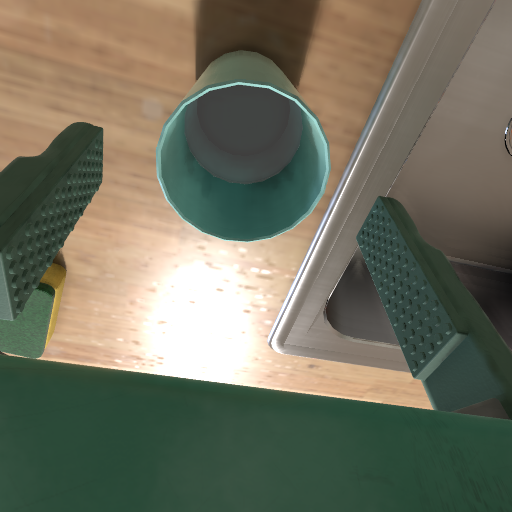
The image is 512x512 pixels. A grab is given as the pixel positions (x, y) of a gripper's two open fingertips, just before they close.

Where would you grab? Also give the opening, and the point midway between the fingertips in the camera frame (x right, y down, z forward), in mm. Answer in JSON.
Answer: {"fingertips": [[166, 110], [319, 112]], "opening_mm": 90, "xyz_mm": [-7, -86, 219]}

